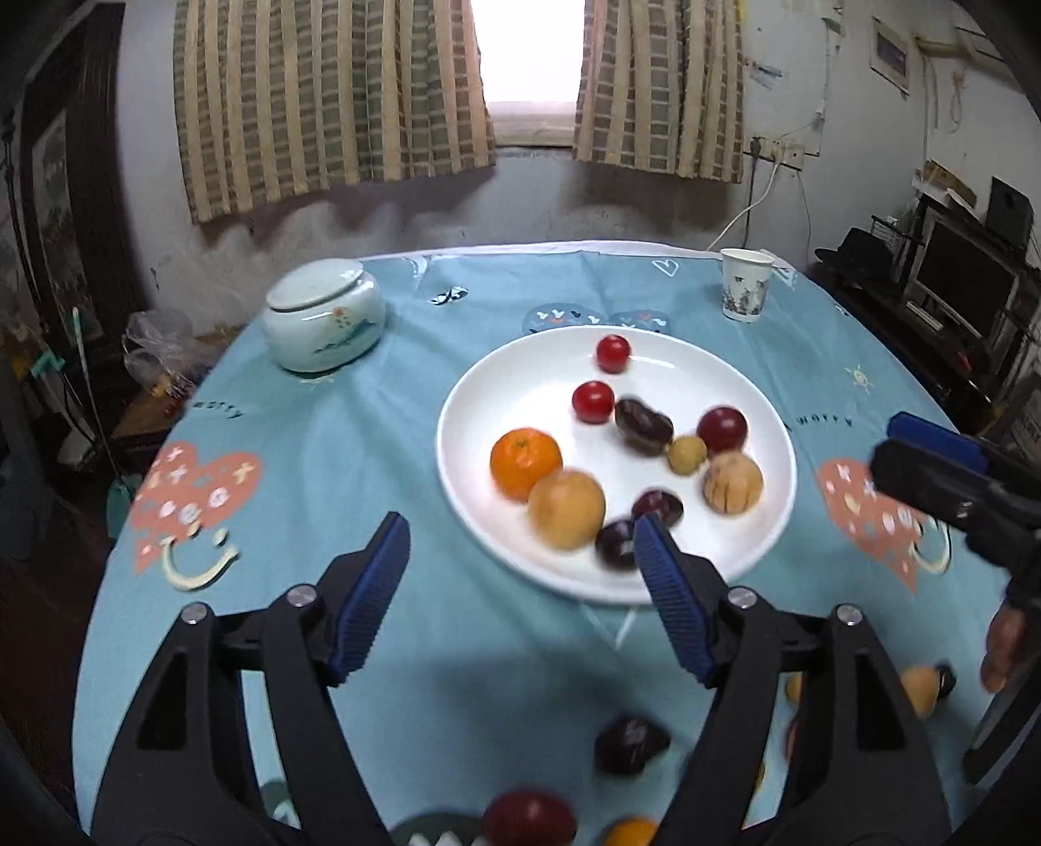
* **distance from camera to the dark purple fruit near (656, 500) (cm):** 22.1
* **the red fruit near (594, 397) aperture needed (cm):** 3.2
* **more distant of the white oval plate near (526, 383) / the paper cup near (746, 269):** paper cup
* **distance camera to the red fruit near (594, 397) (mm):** 291
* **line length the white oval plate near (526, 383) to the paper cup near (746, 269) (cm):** 30.8
